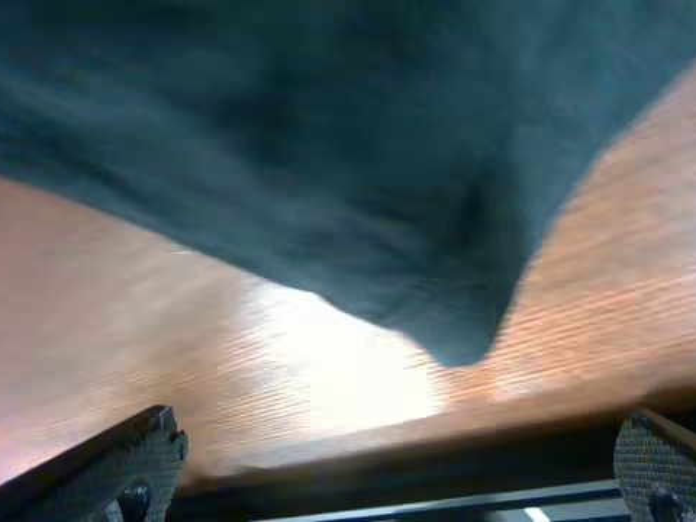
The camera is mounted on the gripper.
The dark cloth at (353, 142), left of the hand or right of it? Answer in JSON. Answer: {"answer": "left"}
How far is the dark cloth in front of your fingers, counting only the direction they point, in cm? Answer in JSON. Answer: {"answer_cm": 3.5}
